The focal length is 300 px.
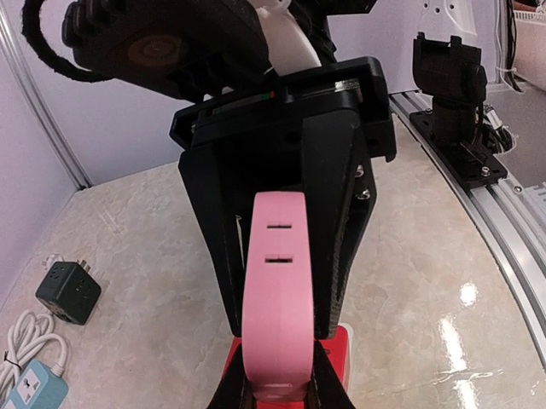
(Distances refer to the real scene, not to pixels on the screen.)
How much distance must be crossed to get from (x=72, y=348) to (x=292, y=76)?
361 millimetres

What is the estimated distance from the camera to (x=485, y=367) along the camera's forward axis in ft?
0.528

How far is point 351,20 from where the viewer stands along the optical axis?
0.460 metres

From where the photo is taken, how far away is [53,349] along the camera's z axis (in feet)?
0.885

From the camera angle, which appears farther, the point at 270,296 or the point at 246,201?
the point at 246,201

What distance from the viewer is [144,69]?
0.068 meters

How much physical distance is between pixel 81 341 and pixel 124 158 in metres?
0.476

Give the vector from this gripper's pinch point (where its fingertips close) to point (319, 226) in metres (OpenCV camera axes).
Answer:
(0.014, -0.044, 0.004)

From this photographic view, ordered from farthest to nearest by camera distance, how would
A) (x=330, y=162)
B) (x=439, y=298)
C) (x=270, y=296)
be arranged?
1. (x=439, y=298)
2. (x=330, y=162)
3. (x=270, y=296)

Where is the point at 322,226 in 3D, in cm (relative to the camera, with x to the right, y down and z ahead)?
(1.6, 0.7, 9.8)

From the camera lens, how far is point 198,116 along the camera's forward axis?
132 millimetres

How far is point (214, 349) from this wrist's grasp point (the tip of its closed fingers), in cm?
17.2

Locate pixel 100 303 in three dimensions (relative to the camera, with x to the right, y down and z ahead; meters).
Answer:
(-0.214, 0.122, 0.315)

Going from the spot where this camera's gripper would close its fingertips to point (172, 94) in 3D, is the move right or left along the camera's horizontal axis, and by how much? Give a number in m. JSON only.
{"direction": "left", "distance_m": 0.032}

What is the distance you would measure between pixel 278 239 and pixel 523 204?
0.324m

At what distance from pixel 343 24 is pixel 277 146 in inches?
18.61

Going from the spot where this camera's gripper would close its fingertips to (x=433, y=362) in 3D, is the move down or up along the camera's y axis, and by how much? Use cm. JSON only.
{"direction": "down", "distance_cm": 6.6}

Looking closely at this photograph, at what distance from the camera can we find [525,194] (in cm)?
26.2

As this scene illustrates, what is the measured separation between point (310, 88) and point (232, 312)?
9.3 centimetres

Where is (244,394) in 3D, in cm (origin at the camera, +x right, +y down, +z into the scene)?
(-0.7, 4.6, 6.3)

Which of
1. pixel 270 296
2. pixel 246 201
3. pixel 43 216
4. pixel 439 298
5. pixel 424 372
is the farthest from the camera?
pixel 43 216

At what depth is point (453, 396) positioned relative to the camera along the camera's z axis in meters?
0.155

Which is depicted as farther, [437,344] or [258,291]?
[437,344]

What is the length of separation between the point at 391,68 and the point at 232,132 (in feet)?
1.728

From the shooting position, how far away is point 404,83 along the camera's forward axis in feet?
1.760

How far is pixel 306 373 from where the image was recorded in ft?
0.206
